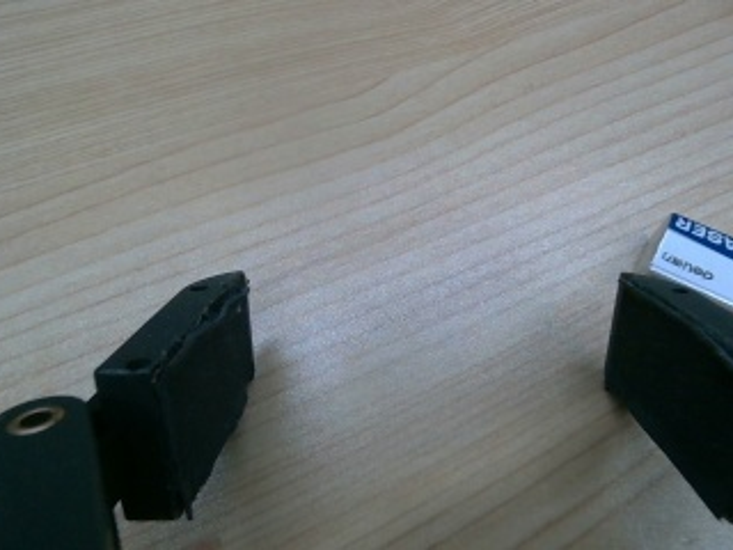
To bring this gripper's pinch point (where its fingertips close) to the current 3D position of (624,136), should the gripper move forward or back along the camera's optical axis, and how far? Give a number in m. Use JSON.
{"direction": "forward", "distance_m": 0.020}

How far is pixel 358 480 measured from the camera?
0.09 metres

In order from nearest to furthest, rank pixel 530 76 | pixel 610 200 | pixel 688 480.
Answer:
pixel 688 480 < pixel 610 200 < pixel 530 76

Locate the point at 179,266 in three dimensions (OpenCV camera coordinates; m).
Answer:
(-0.044, -0.002, 0.117)

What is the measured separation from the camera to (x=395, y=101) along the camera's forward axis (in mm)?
142

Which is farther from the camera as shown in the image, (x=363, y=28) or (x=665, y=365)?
(x=363, y=28)

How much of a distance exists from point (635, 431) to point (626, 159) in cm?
7.2

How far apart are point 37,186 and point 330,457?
10.3cm

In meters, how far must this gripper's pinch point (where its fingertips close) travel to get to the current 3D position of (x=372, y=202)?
0.03

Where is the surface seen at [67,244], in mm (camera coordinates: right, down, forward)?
(-72, -7, 122)

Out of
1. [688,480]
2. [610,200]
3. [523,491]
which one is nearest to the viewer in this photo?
[688,480]

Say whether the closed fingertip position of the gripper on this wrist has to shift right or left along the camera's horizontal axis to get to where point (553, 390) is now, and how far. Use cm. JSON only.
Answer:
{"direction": "right", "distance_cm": 2.6}

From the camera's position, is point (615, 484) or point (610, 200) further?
point (610, 200)

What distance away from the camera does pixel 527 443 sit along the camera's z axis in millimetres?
96

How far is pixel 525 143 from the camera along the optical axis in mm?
133

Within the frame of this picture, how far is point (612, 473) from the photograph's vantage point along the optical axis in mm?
93

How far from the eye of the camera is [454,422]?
0.324 ft

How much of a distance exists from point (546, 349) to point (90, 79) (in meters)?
0.15

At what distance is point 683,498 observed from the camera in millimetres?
91

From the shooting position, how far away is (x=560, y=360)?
0.10m

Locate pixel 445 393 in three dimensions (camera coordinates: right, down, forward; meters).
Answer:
(0.016, 0.024, 0.102)

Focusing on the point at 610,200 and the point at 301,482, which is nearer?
the point at 301,482

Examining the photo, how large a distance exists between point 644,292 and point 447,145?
0.230ft

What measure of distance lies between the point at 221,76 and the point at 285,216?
0.06 metres

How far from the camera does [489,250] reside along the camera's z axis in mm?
117

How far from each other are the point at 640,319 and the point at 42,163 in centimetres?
14.6

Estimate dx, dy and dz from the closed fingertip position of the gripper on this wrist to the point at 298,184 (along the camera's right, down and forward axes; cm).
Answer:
(-3.0, -3.1, 1.5)
